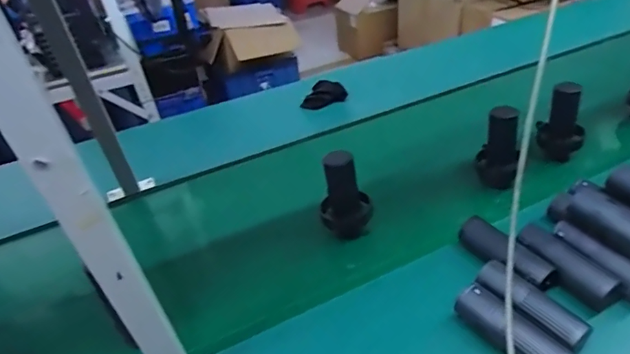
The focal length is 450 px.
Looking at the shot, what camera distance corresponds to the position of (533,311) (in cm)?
60.4

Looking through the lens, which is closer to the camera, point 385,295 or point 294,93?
point 385,295

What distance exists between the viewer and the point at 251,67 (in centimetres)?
270.2

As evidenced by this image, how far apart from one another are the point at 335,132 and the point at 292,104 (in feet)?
1.227

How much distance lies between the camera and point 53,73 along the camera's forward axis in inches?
57.45

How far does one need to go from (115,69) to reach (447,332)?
1.420 metres

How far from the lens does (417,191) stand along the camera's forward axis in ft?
3.135

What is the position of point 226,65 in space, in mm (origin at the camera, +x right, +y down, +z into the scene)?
(-484, -613, 2564)

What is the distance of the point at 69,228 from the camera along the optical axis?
1.504ft

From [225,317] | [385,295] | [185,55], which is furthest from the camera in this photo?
[185,55]

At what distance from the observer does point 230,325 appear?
821 mm

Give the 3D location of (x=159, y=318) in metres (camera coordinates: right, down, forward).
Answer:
(-0.200, 0.183, 0.590)

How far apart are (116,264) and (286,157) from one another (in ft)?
2.104

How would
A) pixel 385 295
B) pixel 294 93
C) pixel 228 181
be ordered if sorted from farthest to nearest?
pixel 294 93 > pixel 228 181 > pixel 385 295

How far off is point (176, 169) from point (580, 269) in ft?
4.093

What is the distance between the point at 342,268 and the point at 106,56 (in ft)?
4.169

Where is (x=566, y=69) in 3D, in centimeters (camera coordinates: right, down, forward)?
(87.3, -37.3, 152.7)

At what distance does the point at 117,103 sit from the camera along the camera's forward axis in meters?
1.725

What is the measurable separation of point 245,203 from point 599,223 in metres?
0.757

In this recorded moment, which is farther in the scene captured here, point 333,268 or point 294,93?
point 294,93

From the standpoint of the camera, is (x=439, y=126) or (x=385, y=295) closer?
(x=385, y=295)

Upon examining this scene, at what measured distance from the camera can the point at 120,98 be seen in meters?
1.704

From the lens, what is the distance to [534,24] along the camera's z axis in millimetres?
1691
